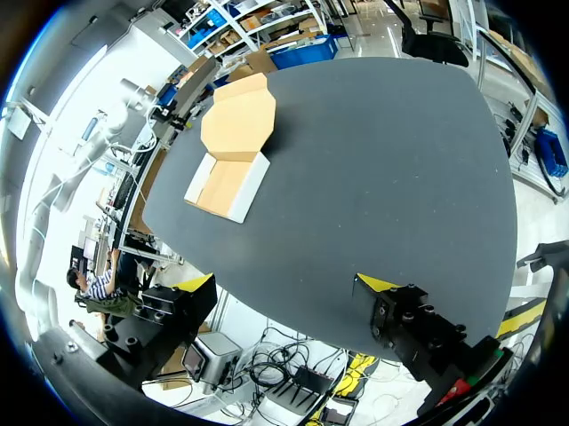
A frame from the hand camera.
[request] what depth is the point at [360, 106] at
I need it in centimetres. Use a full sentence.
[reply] The distance between the lens and the point at [360, 106] is 32.7 cm.
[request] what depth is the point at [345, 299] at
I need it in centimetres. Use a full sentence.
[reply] The distance between the lens and the point at [345, 299] is 23.0 cm.
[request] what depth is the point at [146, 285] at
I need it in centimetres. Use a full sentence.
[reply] The distance between the lens and the point at [146, 285] is 162.7 cm.
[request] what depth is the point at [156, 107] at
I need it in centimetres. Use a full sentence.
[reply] The distance between the lens and the point at [156, 107] is 54.0 cm.
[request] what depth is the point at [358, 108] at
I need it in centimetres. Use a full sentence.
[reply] The distance between the lens and the point at [358, 108] is 32.6 cm.
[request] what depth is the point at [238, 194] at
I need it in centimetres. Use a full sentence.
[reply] The distance between the lens and the point at [238, 194] is 34.2 cm.
